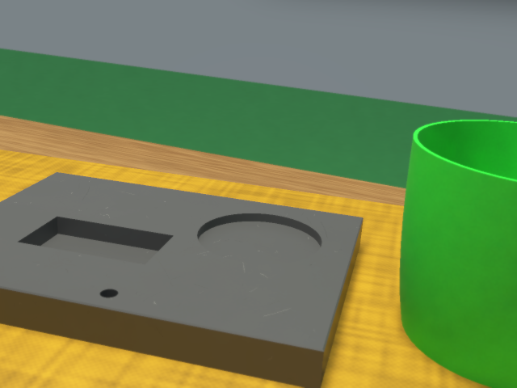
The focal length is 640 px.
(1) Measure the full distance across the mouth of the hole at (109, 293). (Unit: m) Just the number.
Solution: 0.006
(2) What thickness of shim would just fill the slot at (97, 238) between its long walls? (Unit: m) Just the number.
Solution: 0.028
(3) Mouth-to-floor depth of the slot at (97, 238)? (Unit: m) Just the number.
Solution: 0.008
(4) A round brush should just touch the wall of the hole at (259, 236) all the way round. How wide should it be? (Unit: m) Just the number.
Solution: 0.051
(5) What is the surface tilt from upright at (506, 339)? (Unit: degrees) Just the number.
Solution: 6
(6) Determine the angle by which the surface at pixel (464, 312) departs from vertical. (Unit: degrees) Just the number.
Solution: 5
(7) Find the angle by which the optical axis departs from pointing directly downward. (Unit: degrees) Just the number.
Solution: 70
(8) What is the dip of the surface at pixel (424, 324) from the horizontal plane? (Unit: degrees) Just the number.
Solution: 82
